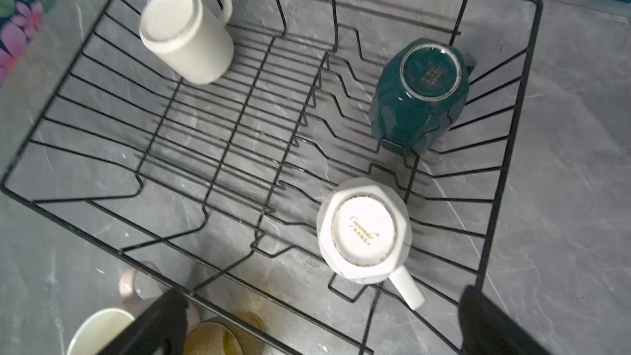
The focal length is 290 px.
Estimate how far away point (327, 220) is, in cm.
21.0
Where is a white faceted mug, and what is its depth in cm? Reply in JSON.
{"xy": [362, 228], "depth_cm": 20.3}
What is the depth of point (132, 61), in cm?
45.9
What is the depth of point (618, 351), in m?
0.267
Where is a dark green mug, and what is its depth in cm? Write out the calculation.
Pixel: (422, 91)
Edges: (377, 83), (462, 112)
Size in the image = √((462 - 377)² + (112 - 83)²) = 90 px
True size ≈ 7.1 cm
Depth = focal length · true size / size in the image = 290 · 7.1 / 90 = 22.9 cm
